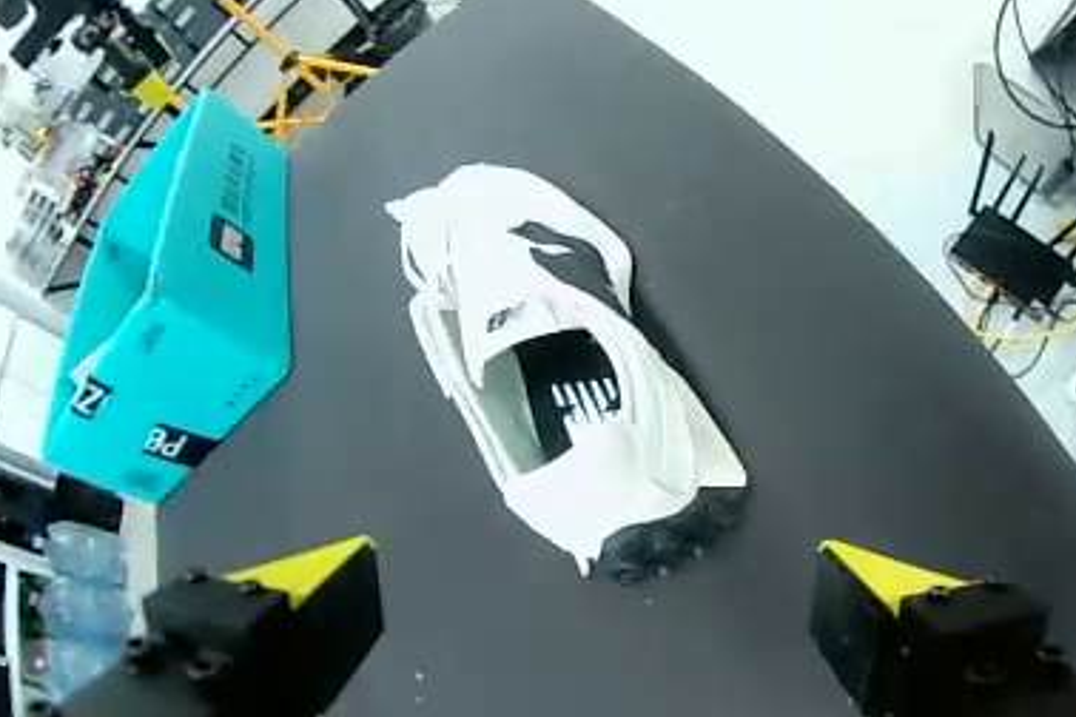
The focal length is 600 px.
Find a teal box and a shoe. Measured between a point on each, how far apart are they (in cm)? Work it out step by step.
Teal box: at (180, 325), depth ≈ 39.6 cm
Shoe: at (553, 268), depth ≈ 27.7 cm
Gap across the image ≈ 30.8 cm
Depth gap = 39.6 − 27.7 = 11.9 cm
Total distance = √(gap across the image² + depth gap²) = √(30.8² + 11.9²) = 33.0 cm
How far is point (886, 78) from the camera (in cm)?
120.3
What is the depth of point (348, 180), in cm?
58.1
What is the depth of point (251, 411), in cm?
49.6
